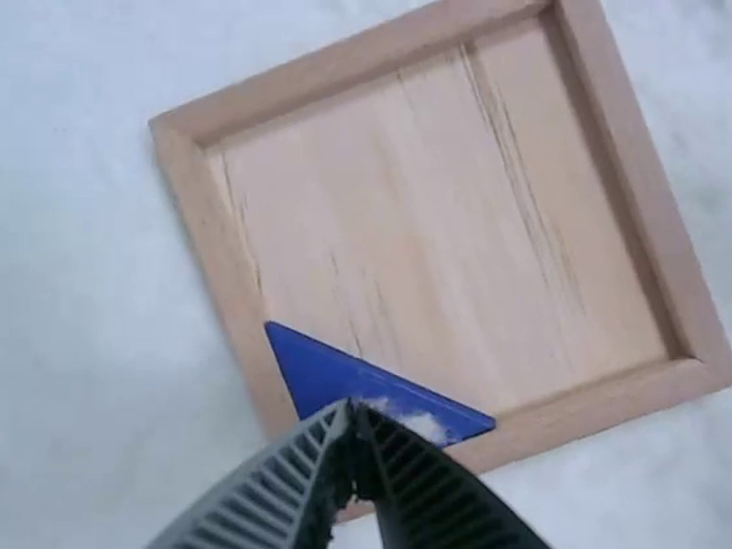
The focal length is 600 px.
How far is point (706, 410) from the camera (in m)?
0.150
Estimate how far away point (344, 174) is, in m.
0.151
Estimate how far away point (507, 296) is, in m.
0.150
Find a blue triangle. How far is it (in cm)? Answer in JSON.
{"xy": [323, 375], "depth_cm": 14.7}
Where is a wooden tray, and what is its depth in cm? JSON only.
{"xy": [433, 194], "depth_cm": 15.0}
